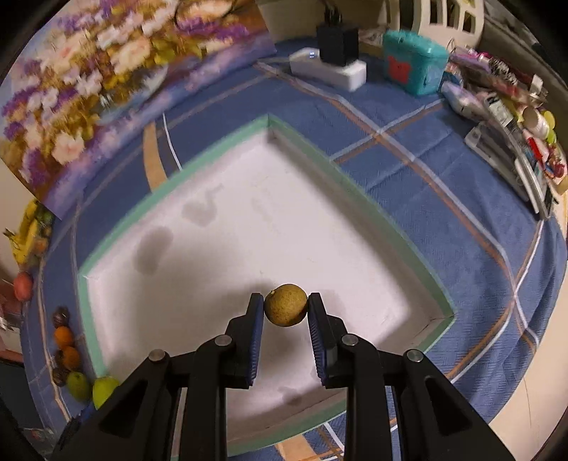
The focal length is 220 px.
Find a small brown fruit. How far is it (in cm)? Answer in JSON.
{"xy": [286, 304], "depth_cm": 11.4}
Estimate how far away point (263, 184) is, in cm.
19.5
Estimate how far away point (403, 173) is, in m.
0.173
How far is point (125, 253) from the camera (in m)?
0.204
